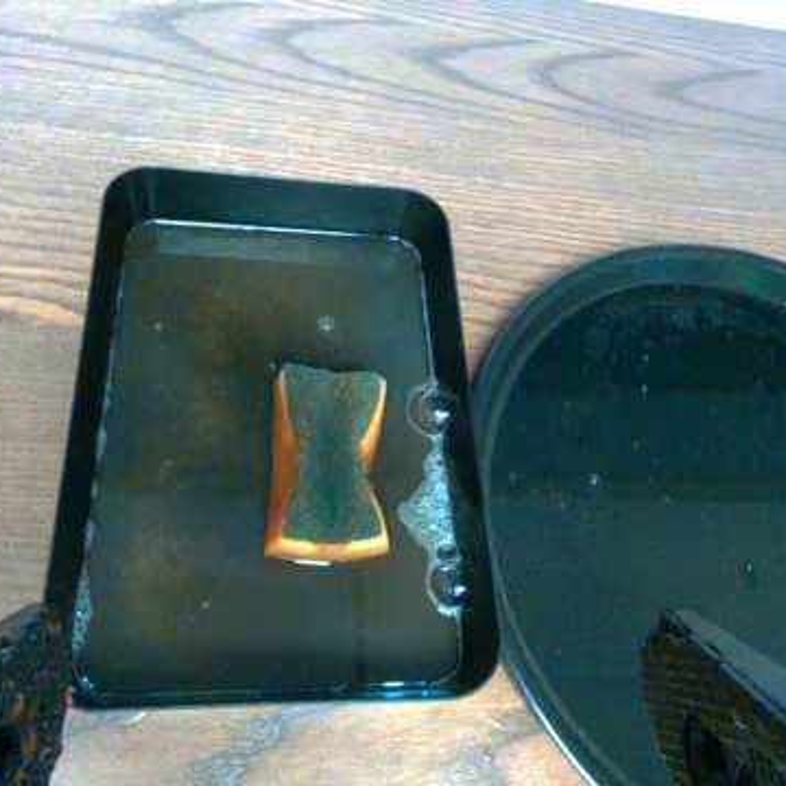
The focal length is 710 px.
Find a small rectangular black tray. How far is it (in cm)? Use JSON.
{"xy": [90, 437], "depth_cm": 33.6}
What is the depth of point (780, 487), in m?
0.398
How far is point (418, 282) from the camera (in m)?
0.419
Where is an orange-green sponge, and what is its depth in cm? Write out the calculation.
Location: (330, 461)
Edges: (326, 563), (336, 371)
Apparent span = √((336 − 326)² + (563 − 371)²) = 192 px
Physical span ≈ 9.3 cm
Distance = focal length × physical span ÷ apparent span = 710 × 9.3 ÷ 192 = 34.4 cm
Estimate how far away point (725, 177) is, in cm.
51.8
